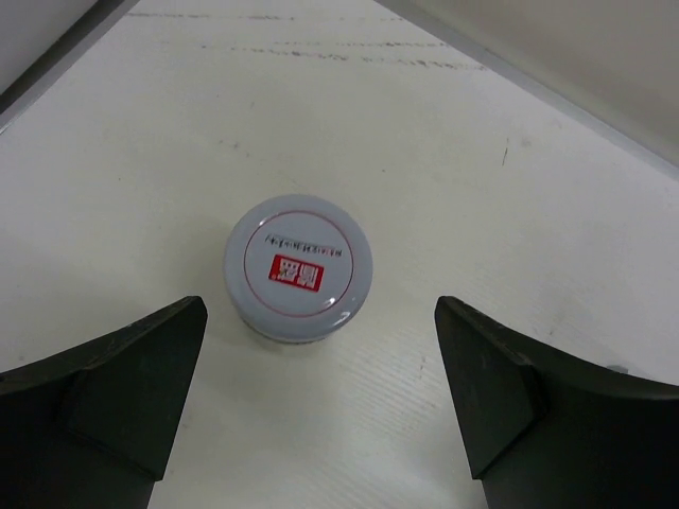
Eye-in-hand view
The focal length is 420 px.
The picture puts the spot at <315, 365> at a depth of 251 mm.
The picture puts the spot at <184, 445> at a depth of 228 mm.
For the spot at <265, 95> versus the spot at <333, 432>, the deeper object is the spot at <265, 95>.
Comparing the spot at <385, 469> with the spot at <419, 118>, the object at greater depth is the spot at <419, 118>.
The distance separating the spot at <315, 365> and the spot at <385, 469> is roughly 73 mm.
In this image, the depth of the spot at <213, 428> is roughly 233 mm.
